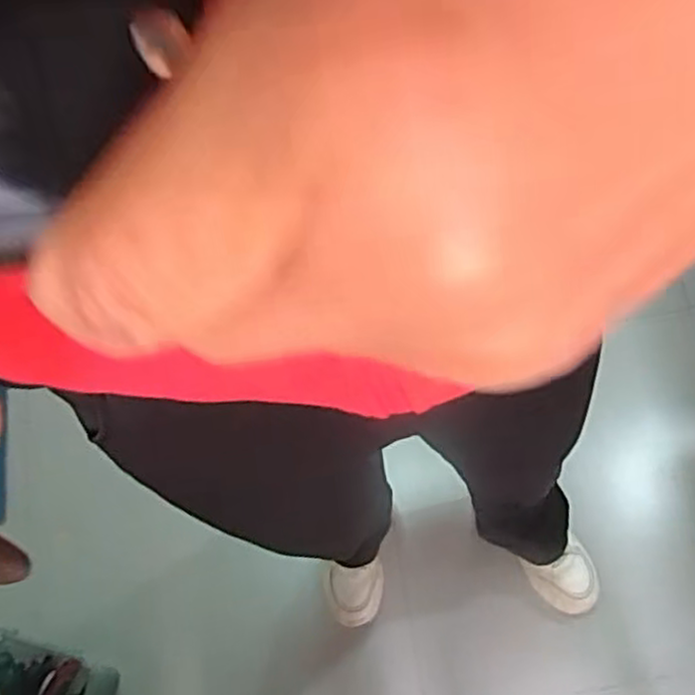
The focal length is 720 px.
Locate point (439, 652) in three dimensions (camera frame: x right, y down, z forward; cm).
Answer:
(14.4, 47.4, 105.7)

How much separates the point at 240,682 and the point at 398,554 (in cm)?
30.3

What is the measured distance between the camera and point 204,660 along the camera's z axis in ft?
3.462

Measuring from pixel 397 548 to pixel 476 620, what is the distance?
17.1 centimetres

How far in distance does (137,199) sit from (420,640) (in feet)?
3.610

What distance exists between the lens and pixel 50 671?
102.7 cm

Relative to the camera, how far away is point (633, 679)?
3.416ft

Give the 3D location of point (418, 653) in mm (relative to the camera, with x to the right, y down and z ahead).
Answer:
(111, 471, 1051)

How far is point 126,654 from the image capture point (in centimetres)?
105.2

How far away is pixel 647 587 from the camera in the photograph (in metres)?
1.131

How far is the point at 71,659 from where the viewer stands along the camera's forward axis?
101.5cm

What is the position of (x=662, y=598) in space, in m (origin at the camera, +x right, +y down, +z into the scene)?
(0.526, 0.421, 1.116)

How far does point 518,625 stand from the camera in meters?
1.097

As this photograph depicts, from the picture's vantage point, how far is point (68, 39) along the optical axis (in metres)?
0.091

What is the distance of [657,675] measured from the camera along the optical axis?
1.039 meters
